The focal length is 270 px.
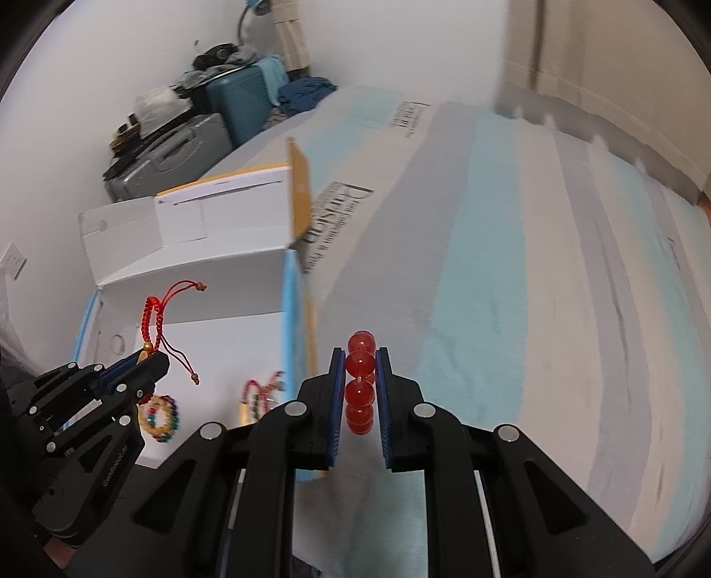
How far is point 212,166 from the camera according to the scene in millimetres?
785

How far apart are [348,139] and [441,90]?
529mm

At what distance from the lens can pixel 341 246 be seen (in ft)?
1.49

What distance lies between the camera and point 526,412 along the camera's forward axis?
27.4 centimetres

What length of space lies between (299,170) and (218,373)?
29.4 cm

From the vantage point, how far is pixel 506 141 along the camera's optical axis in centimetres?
68.9

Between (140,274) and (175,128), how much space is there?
72.9cm

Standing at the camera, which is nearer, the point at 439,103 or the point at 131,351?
the point at 131,351

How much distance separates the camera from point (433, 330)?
0.35 metres

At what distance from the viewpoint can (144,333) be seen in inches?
5.84

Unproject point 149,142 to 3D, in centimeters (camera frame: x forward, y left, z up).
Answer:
(58.6, 69.1, 47.9)

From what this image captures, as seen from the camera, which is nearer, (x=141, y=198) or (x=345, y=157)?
(x=141, y=198)

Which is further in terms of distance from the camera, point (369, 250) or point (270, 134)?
point (270, 134)

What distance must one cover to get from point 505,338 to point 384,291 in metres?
0.19

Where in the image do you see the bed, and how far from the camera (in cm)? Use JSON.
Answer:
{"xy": [511, 289], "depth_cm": 38.7}

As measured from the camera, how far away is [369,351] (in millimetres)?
126

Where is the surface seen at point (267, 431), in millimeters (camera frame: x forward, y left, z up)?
(64, 26, -38)

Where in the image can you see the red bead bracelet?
(360, 383)

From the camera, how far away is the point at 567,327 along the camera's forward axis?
337 mm
